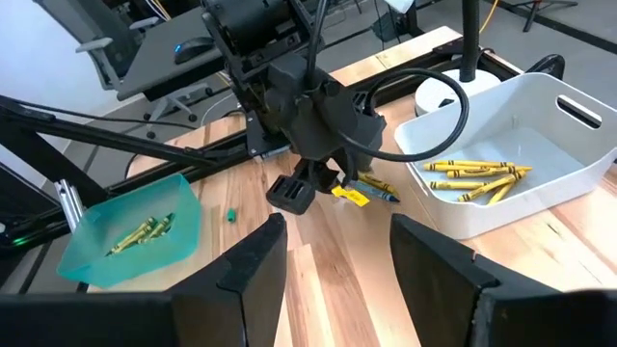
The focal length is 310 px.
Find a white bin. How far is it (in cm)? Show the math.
Pixel: (522, 130)
Edges: (492, 88), (539, 210)
Size in pixels = sqrt((539 - 492)^2 + (210 - 88)^2) = 131 px
True size: about 15.5 cm
Depth = focal length * true size / size in pixels = 310 * 15.5 / 131 = 36.7 cm
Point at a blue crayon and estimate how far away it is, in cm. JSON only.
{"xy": [380, 194], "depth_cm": 41.4}
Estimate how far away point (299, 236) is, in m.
0.421
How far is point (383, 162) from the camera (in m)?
0.462
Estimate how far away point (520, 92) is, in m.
0.384
